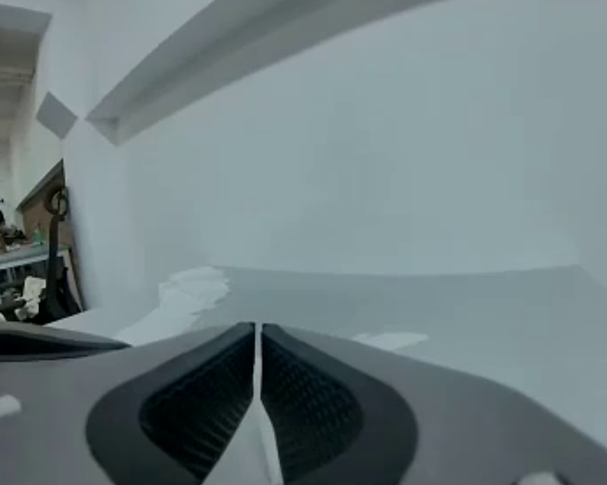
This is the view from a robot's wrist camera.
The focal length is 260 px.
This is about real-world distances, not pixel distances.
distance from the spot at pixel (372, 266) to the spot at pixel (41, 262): 2.63 m
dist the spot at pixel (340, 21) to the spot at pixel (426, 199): 0.45 m
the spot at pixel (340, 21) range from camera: 0.49 m
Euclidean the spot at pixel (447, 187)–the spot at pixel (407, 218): 0.10 m
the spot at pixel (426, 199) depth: 0.53 m
